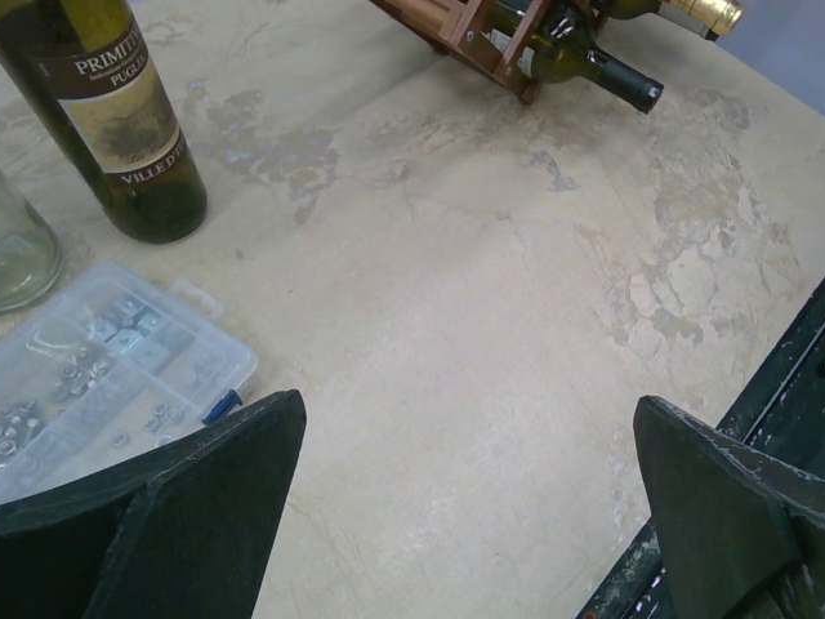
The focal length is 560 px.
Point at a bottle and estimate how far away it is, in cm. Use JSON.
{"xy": [68, 48], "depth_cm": 29.7}
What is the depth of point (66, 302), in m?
0.367
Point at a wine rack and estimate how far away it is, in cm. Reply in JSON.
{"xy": [455, 26], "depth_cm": 38.2}
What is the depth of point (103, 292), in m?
0.376
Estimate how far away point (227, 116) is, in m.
0.520
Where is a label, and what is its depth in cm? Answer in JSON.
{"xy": [103, 83], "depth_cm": 31.8}
